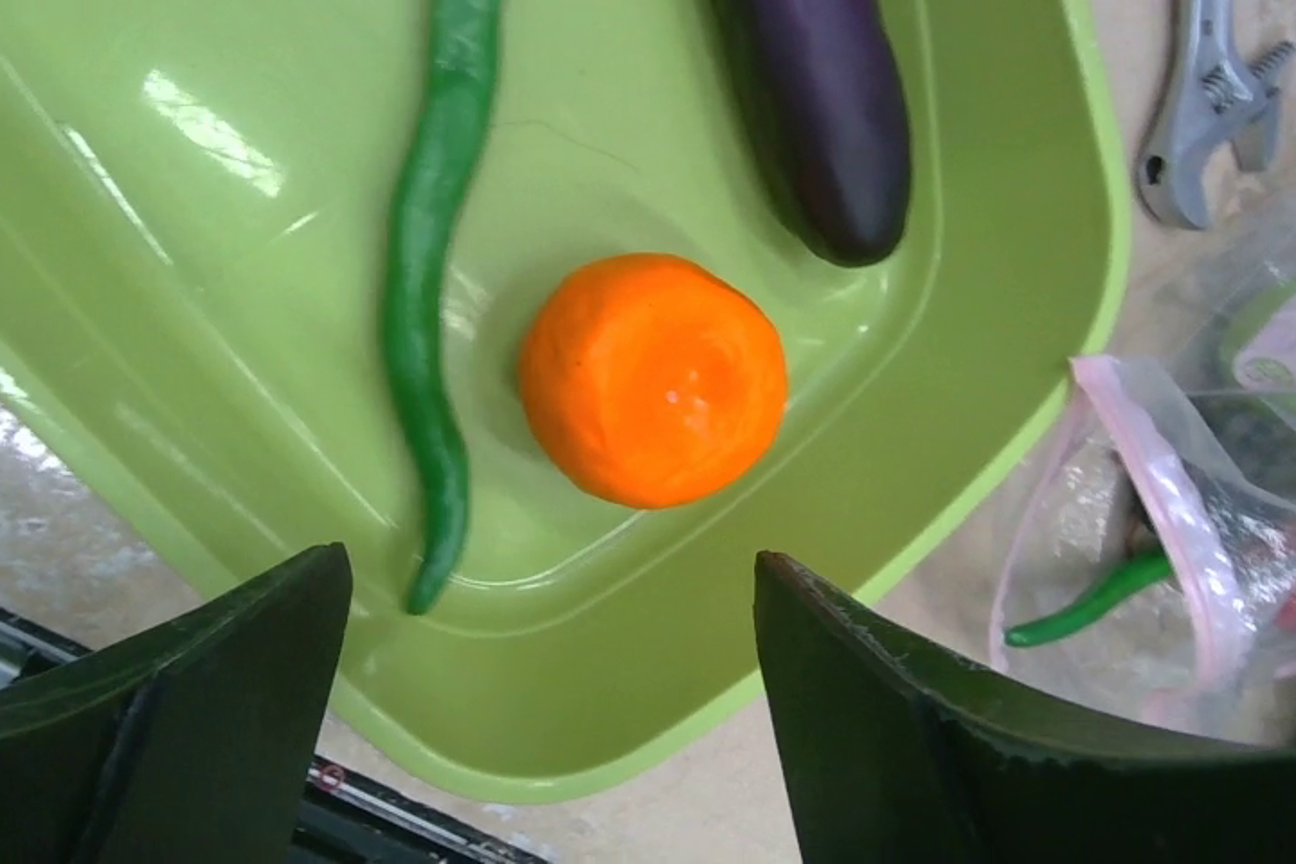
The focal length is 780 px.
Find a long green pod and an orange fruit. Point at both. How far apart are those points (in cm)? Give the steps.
Long green pod: pixel (441, 477), depth ≈ 24.8 cm
Orange fruit: pixel (654, 382), depth ≈ 21.9 cm
Gap in the image plane ≈ 7.1 cm
Depth gap = 24.8 − 21.9 = 2.9 cm
Total distance = √(gap in the image plane² + depth gap²) = √(7.1² + 2.9²) = 7.7 cm
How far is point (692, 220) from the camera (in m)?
0.275
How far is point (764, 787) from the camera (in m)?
0.341
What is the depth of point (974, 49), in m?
0.244
